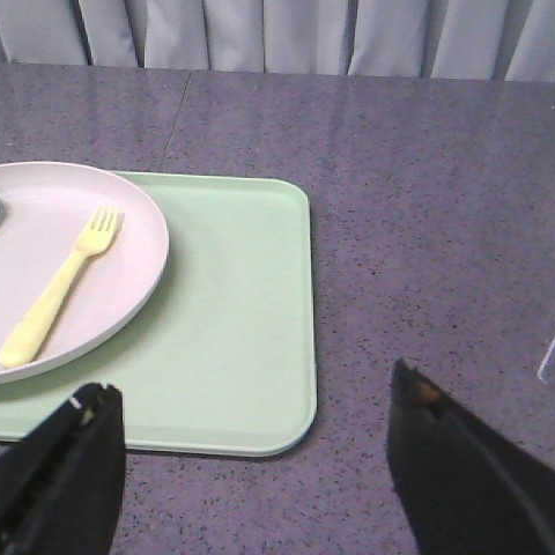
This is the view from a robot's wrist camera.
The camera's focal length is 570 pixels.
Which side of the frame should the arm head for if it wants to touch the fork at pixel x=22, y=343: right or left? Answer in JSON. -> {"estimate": "left"}
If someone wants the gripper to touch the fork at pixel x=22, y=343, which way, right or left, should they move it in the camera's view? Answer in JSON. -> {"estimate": "left"}
